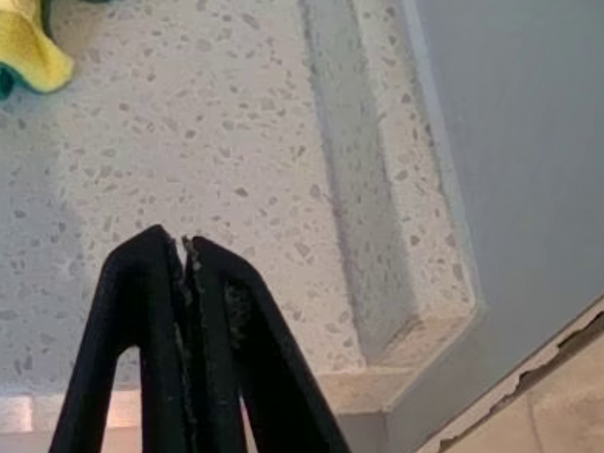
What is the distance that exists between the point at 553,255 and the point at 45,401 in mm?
145

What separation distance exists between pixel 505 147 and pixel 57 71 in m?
0.142

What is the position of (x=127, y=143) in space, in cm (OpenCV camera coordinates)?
(-5.8, -2.7, 32.4)

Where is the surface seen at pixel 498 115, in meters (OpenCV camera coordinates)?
(0.046, -0.026, 0.259)

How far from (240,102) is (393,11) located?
59mm

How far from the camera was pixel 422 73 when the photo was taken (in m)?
0.299

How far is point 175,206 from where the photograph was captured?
12.46 inches

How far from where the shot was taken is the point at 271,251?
1.038ft

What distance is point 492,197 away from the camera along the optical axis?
0.264m

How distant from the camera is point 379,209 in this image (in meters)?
0.294

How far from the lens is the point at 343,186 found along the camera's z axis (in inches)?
12.60

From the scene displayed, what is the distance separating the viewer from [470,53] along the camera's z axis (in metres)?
0.274

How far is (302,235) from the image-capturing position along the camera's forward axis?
0.320 meters

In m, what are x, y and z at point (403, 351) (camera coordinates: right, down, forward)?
(0.027, 0.036, 0.288)

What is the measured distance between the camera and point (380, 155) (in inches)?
11.44
